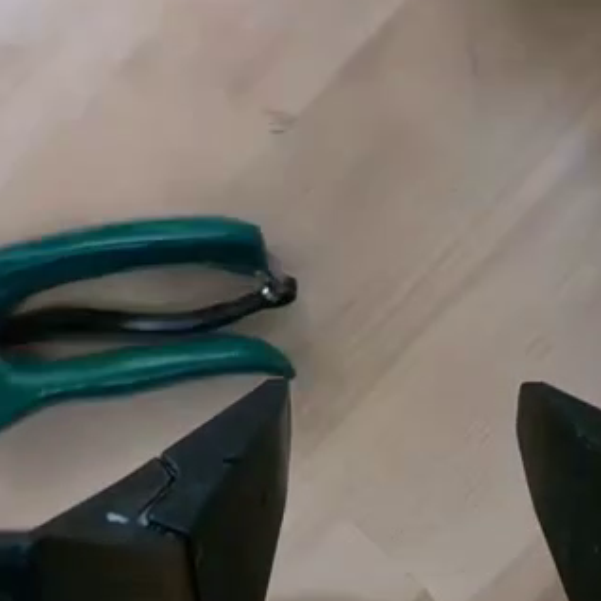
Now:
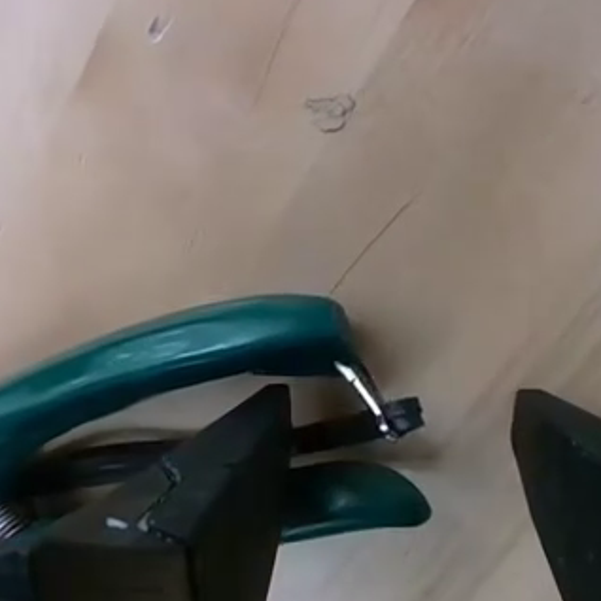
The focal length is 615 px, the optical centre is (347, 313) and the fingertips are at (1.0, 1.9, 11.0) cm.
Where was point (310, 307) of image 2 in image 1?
[245, 221]
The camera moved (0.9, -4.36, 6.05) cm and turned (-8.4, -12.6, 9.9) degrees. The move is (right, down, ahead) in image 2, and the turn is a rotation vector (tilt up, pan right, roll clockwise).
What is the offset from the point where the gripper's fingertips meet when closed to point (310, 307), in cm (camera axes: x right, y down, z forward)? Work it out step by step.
Match in image 1: (245, 221)
Lens distortion: small
Corrected for the turn = (245, 221) rotated by (8.4, 12.6, -9.9) degrees = (357, 136)
Disparity in y = 136 − 307 = -171 px
Pixels from centre = 136 − 313 = -177 px
Depth = (focal length × move down − pixels from centre × move ahead) ÷ disparity = (615 × (-4.36) − (-177) × 6.05) ÷ (-171) = (-2681.4 − (-1070.85)) ÷ (-171) = -1610.55 ÷ (-171) = 9.4 cm
Right of the camera = (x − centre x) × depth ÷ focal length = (310 − 347) × 9.4 ÷ 615 = -0.6 cm
Down from the camera = (y − centre y) × depth ÷ focal length = (307 − 313) × 9.4 ÷ 615 = -0.1 cm
From the fingertips = (right, down, depth) − fingertips = (-0.6, -0.1, 9.4) − (1.0, 1.9, 11.0) = (-1.6, -2.0, -1.6) cm
Between the fingers? no
